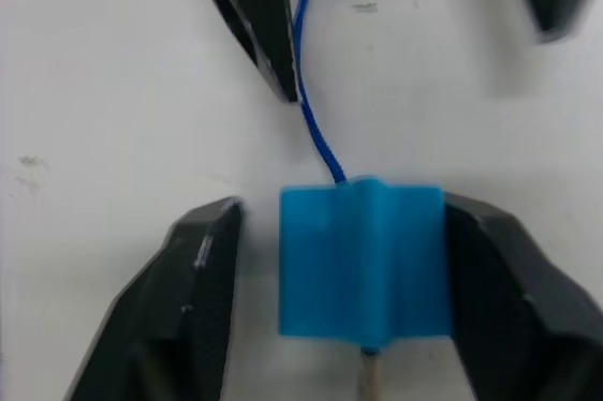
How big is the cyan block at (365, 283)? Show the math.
Actual size: about 3.2 cm
Edges: (365, 178), (365, 347)
Size in pixels = 347 - 178 = 169 px
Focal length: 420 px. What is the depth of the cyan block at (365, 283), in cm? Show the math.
Distance from the camera = focal length * actual size / size in pixels = 420 * 3.2 / 169 = 8.0 cm
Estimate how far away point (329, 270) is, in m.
0.085
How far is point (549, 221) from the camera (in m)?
0.095
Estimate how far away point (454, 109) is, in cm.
10.3
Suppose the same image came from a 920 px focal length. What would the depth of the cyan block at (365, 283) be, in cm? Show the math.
Distance from the camera = focal length * actual size / size in pixels = 920 * 3.2 / 169 = 17.4 cm
